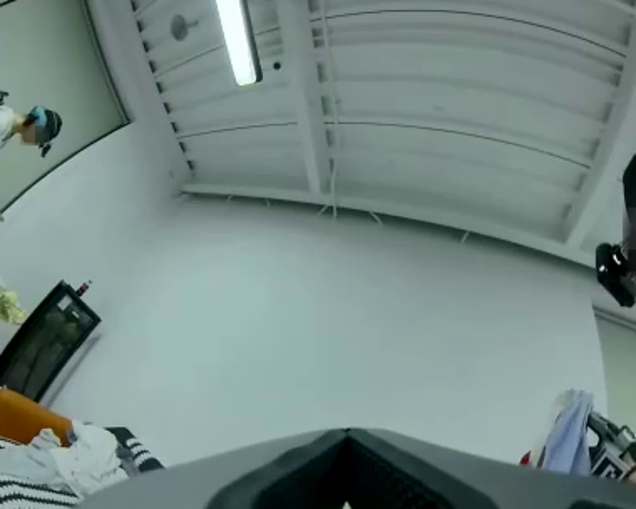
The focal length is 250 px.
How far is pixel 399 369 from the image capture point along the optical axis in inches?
38.15

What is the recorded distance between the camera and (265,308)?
4.414 feet

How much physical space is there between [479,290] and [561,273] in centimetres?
65.7

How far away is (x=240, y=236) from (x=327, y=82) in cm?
120.1

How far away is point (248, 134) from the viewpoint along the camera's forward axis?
78.64 inches

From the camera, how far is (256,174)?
2.23 meters

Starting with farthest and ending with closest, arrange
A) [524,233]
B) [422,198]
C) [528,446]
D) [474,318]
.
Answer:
[422,198] > [524,233] > [474,318] > [528,446]

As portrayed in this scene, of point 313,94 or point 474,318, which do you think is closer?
point 474,318

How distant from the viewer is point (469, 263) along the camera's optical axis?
136.5 cm

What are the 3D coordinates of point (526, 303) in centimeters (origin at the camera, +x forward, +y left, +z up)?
(109.0, -112.2, -22.4)

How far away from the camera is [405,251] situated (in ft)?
4.97

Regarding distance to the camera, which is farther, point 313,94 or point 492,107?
point 313,94

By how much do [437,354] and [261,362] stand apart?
2.677 feet

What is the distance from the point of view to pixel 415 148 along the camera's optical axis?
148.8 centimetres

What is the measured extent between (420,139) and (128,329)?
217.4 centimetres

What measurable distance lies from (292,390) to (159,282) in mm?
1307

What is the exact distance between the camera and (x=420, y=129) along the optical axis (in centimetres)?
140.5

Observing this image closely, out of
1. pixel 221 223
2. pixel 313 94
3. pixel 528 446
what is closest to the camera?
pixel 528 446

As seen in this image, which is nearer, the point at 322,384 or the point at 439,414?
the point at 439,414

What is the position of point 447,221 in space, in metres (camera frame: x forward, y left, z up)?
(1.491, -0.807, 0.228)

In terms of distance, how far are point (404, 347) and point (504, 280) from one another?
0.77 m

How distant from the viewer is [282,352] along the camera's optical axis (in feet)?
3.70

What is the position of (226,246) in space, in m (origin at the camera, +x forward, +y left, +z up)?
(1.851, 0.671, 0.067)
